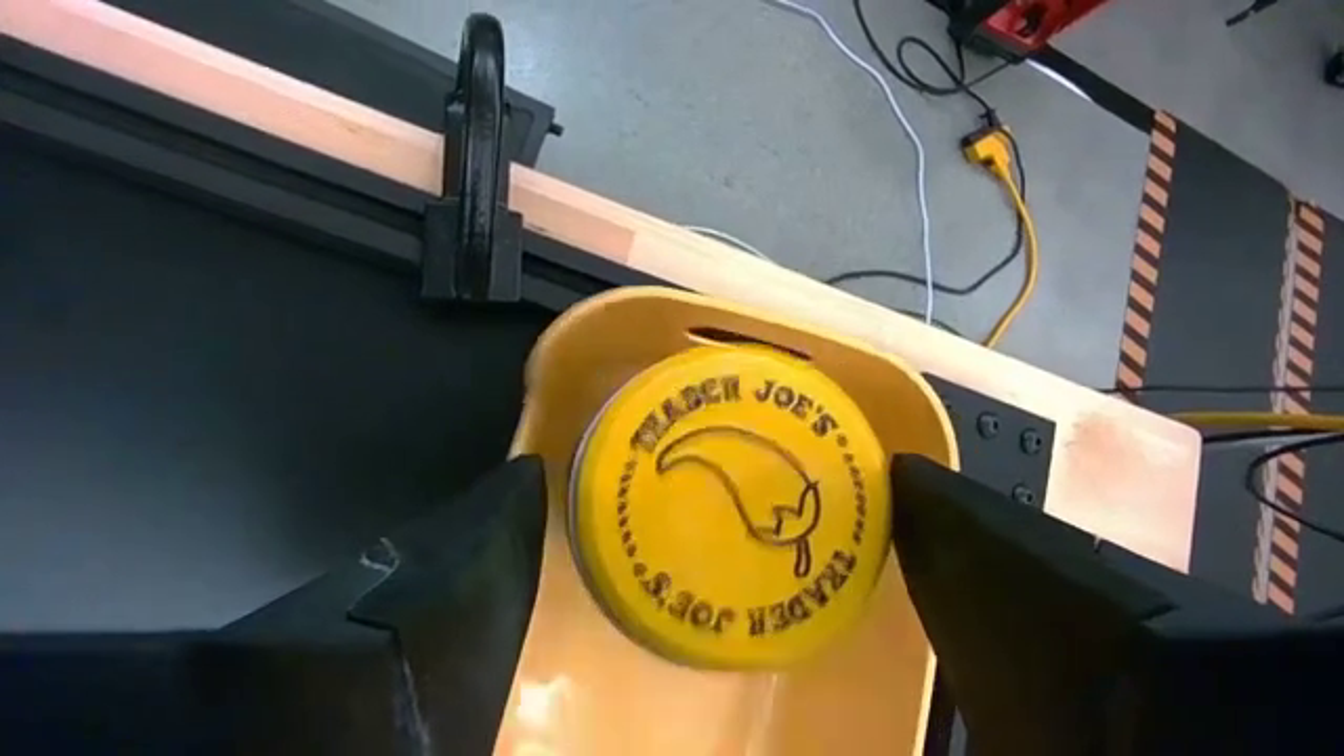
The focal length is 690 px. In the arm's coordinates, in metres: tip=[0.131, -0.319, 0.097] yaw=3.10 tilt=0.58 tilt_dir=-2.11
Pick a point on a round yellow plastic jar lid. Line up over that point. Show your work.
Round yellow plastic jar lid: at (731, 515)
Where the gripper would land: (736, 489)
Error right in the image ≈ -0.004 m
Error up in the image ≈ -0.003 m
Image right, in the arm's axes = (cos(yaw), sin(yaw)) = (cos(3.10), sin(3.10)) = (-0.999, 0.042)
Image up, in the arm's axes = (-sin(yaw), cos(yaw)) = (-0.042, -0.999)
Move = error right × image right + error up × image up = -0.004 × (-0.999, 0.042) + (-0.003) × (-0.042, -0.999) = (0.004, 0.003) m
Target = tip + move = (0.131, -0.319) + (0.004, 0.003) = (0.135, -0.316) m
Length of the move = √(0.004² + 0.003²) = 0.005 m
Lined up to begin with (within 0.02 m)? 0.005 < 0.02, so yes
